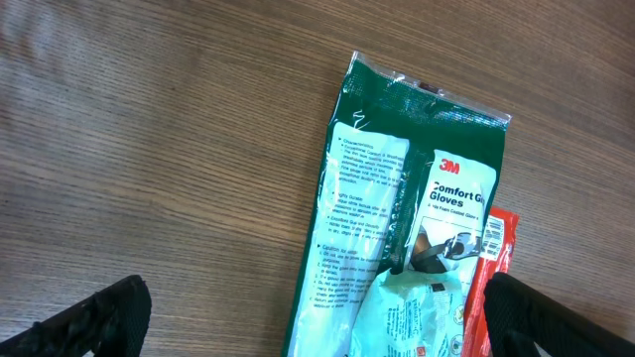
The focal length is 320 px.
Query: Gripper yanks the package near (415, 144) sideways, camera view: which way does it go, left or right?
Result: Left
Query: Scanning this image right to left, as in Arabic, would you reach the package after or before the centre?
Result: Before
